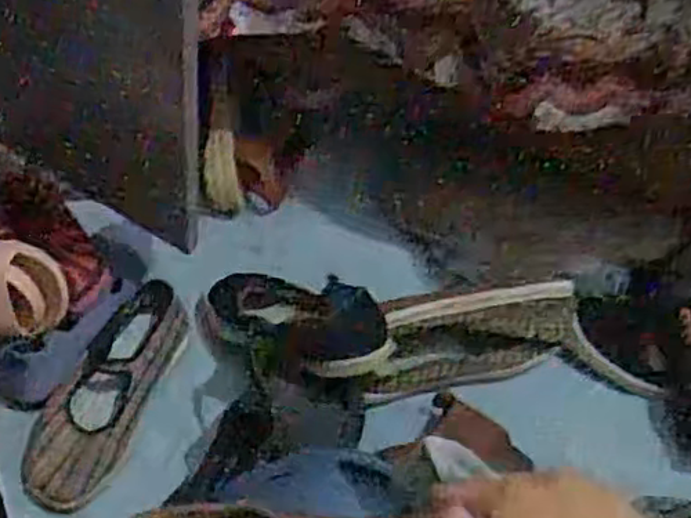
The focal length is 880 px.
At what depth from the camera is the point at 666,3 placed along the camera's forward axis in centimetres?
70.4

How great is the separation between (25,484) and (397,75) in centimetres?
50.2

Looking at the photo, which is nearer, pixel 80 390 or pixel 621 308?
pixel 80 390

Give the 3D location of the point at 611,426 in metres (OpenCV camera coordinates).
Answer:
(0.245, 0.161, 0.885)

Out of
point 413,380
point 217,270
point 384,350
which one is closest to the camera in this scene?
point 384,350

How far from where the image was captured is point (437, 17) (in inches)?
30.93

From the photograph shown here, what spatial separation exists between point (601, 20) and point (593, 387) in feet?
1.118

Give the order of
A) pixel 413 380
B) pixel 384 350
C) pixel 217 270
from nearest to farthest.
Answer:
pixel 384 350 < pixel 413 380 < pixel 217 270

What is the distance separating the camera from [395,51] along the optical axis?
2.691ft

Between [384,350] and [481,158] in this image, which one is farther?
[481,158]

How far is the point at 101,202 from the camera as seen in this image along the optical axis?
0.882 meters

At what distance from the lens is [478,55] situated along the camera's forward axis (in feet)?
2.591

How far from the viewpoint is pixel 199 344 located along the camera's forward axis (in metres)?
0.845

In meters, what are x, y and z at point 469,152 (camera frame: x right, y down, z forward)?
(0.107, -0.095, 0.844)

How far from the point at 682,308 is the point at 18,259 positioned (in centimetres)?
60.1

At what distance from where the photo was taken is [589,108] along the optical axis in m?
0.783

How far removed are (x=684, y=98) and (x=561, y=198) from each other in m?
0.131

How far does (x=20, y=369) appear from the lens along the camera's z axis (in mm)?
766

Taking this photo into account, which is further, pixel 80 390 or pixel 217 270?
pixel 217 270

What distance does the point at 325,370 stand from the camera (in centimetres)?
73.7

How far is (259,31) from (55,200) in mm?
266

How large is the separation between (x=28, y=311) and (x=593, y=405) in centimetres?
54.0

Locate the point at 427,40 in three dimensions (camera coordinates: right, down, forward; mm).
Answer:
(66, -187, 803)
